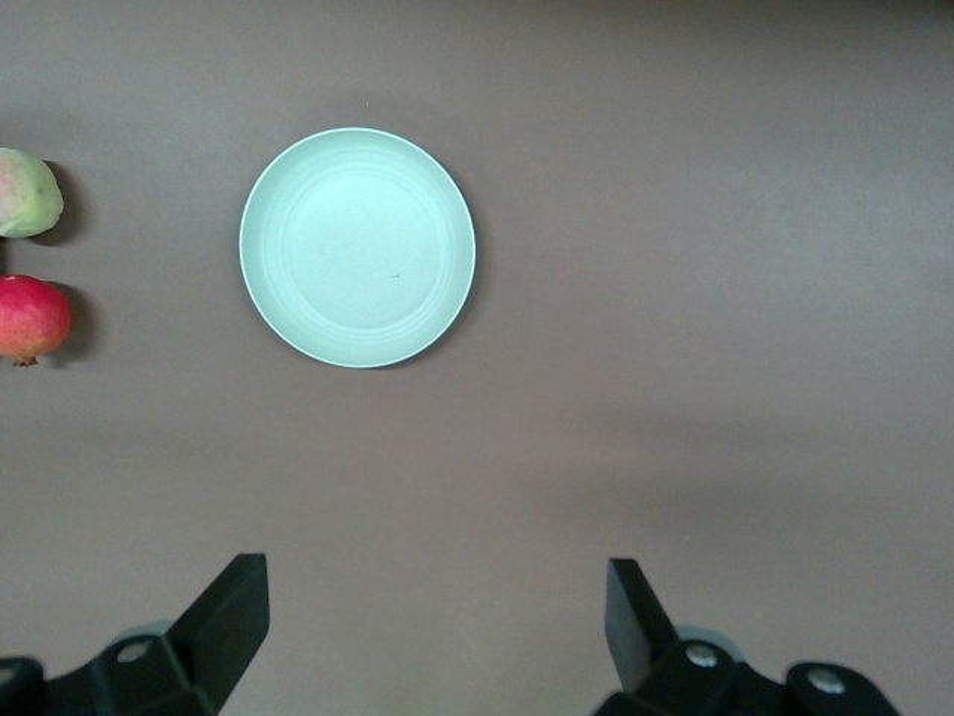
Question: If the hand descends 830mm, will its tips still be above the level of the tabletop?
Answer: Nope

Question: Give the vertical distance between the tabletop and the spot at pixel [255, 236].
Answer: About 15mm

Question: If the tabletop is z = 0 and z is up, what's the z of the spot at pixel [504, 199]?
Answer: About 0mm

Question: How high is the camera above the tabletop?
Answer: About 577mm

